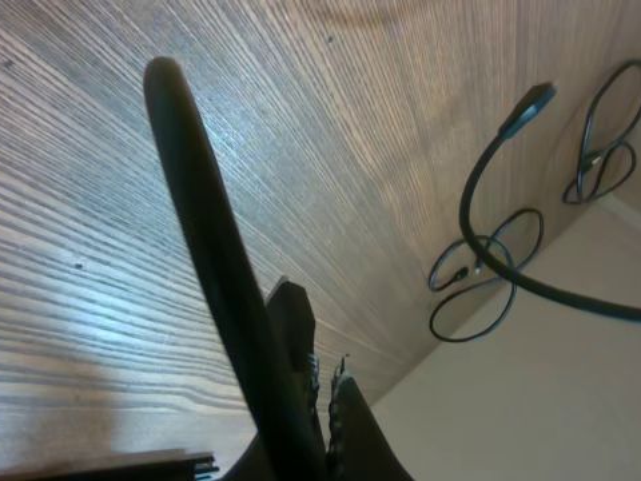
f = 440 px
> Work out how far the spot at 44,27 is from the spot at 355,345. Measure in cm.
The distance is about 47.4 cm.
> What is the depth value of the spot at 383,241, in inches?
Looks like 16.1 in.
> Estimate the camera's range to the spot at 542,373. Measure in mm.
It's 743 mm away.
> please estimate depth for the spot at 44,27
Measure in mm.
Roughly 153 mm from the viewpoint.
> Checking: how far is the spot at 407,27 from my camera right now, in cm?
Close to 25.0 cm.
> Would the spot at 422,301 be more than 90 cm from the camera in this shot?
No
